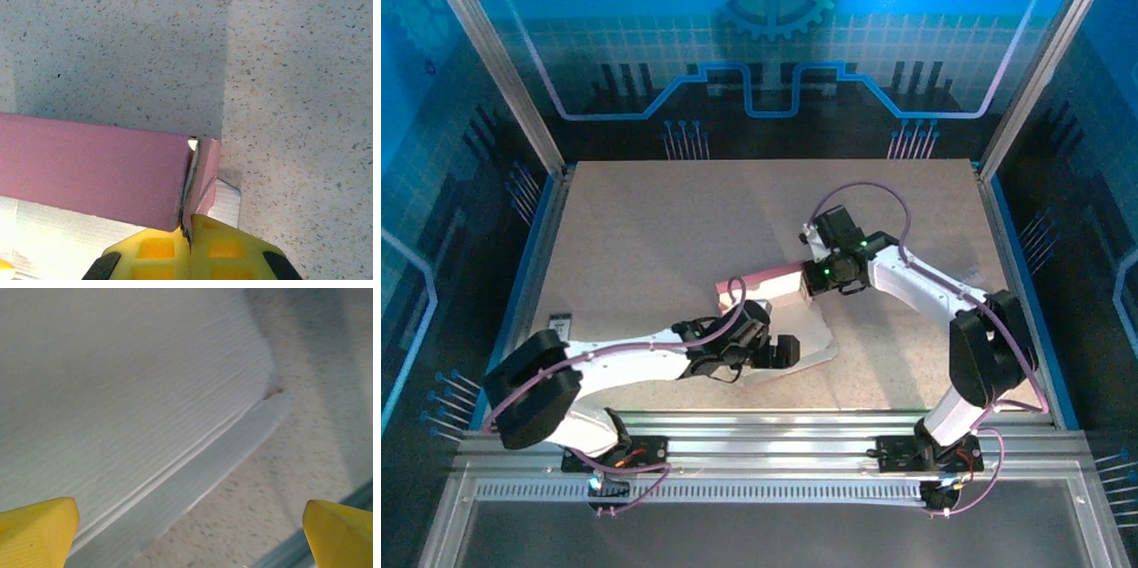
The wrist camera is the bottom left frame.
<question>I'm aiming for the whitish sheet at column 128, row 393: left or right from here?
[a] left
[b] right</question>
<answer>a</answer>
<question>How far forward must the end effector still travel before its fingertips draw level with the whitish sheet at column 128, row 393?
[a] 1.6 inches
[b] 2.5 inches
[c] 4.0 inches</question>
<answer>b</answer>
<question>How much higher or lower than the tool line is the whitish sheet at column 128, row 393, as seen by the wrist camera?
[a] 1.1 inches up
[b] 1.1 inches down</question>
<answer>a</answer>
